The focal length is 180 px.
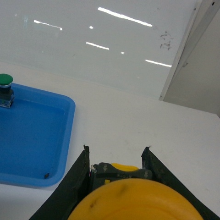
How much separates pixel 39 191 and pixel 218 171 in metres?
0.46

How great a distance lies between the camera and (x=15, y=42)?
571 millimetres

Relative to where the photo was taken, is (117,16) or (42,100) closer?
(42,100)

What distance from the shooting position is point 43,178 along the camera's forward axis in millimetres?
330

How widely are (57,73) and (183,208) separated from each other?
619 mm

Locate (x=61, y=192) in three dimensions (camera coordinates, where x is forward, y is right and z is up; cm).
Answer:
(6.6, -1.8, -3.0)

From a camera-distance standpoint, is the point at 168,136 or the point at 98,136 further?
the point at 168,136

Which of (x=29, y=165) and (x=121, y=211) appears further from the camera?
(x=29, y=165)

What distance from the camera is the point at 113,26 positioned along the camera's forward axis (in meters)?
0.60

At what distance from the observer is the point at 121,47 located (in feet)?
2.08

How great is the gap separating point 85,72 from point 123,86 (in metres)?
0.15

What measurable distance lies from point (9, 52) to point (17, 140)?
35.1 centimetres

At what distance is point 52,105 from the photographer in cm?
48.4

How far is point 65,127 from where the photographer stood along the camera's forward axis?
41.1 cm

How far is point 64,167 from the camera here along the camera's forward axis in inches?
13.03

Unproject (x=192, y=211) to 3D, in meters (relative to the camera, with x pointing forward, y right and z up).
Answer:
(0.063, 0.028, -0.034)

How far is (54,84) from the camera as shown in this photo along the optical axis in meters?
0.57

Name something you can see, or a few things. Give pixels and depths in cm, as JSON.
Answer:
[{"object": "yellow button", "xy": [137, 201], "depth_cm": 6.4}]
